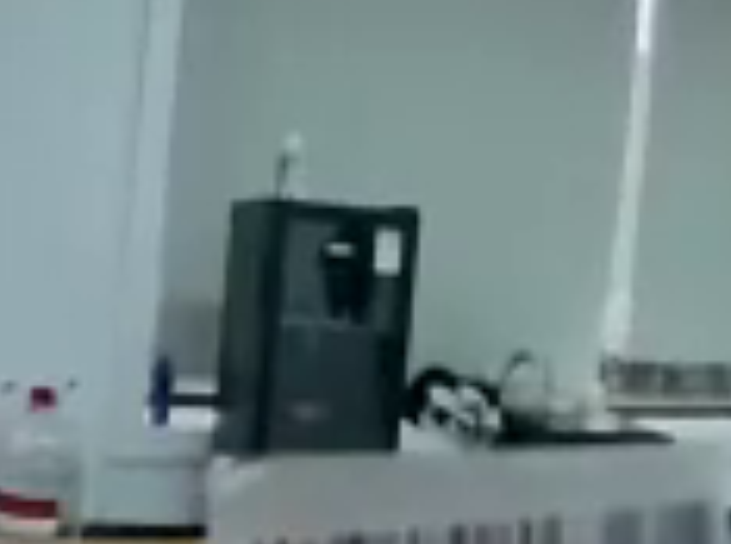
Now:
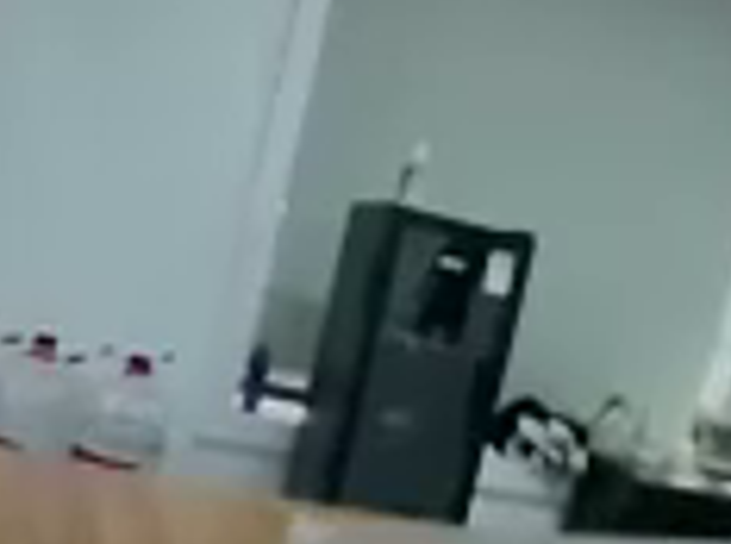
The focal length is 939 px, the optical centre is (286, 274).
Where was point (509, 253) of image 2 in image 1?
[395, 229]
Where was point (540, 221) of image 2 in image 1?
[421, 193]
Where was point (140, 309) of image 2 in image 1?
[34, 341]
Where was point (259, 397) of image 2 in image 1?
[168, 408]
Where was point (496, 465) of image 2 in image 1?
[414, 438]
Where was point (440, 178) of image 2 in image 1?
[317, 164]
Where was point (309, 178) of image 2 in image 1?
[185, 183]
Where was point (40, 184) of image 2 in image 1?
out of view
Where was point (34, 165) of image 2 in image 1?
out of view
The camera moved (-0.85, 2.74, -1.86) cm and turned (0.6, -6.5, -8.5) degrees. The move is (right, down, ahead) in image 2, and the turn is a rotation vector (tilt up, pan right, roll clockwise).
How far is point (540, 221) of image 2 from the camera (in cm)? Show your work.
In image 1: (421, 193)
Lens distortion: small
Without the rotation = (421, 193) rotated by (-0.6, 6.5, 8.5) degrees = (542, 230)
Disparity in y = 230 - 221 = 9 px, too small to triangulate
Estimated depth ≈ 302.8 cm
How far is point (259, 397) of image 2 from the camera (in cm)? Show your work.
In image 1: (168, 408)
Lens distortion: small
Without the rotation = (168, 408) rotated by (-0.6, 6.5, 8.5) degrees = (256, 406)
Disparity in y = 406 - 397 = 9 px, too small to triangulate
Estimated depth ≈ 284.7 cm
